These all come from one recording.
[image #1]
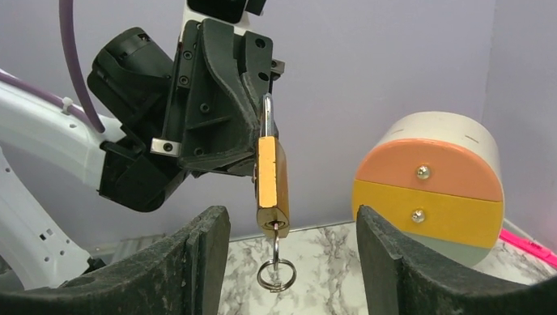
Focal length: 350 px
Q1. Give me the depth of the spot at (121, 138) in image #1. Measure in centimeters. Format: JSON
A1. {"value_cm": 34.8}

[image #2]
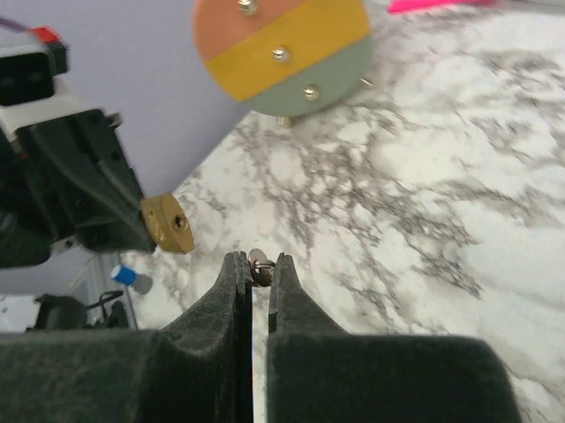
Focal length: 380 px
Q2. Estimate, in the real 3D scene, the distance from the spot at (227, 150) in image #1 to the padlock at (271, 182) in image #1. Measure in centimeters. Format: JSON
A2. {"value_cm": 7.3}

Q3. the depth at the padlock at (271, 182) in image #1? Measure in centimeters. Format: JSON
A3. {"value_cm": 13.1}

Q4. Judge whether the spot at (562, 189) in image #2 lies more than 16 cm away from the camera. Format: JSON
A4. {"value": true}

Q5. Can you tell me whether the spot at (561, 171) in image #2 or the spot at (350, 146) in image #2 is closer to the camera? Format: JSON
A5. {"value": "spot at (561, 171) in image #2"}

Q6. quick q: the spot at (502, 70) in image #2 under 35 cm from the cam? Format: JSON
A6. {"value": false}

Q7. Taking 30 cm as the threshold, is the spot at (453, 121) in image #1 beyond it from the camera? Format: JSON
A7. {"value": true}

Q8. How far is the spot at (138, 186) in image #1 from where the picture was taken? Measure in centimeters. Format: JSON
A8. {"value_cm": 33.6}

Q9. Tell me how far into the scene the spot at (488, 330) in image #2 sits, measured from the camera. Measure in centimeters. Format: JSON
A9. {"value_cm": 33.1}

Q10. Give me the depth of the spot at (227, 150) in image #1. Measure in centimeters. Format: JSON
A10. {"value_cm": 19.8}

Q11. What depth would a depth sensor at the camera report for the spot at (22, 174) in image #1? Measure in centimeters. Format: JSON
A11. {"value_cm": 70.6}

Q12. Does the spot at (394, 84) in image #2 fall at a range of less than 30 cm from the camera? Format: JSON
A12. {"value": false}

